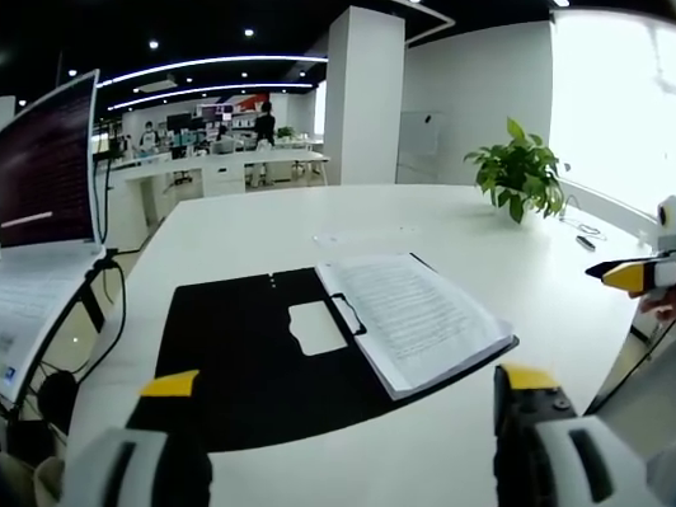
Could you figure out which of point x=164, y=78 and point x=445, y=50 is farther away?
Point x=164, y=78

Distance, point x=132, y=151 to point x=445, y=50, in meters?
6.00 m

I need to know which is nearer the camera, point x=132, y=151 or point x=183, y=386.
Point x=183, y=386

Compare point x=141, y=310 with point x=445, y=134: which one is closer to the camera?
Point x=141, y=310

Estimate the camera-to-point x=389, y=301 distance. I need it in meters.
0.40 m

